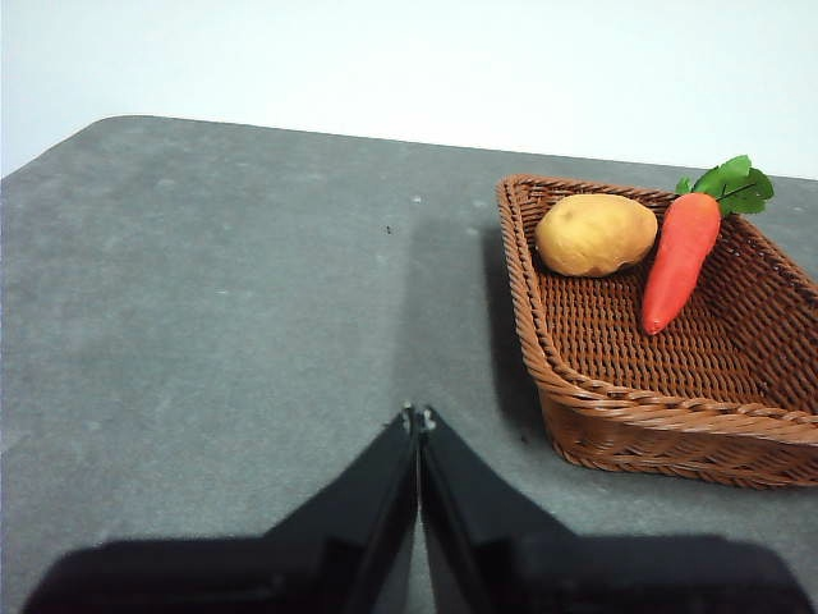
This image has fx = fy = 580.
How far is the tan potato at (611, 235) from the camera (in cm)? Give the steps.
Real size ~ 8.6 cm
Opposite edges: (536, 235), (655, 235)
Size in pixels = 655 - 536 = 119 px
Distance from the camera = focal length * real size / size in pixels = 580 * 8.6 / 119 = 41.9 cm
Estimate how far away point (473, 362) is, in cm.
34.5
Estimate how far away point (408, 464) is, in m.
0.109
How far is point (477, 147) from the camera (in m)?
0.707
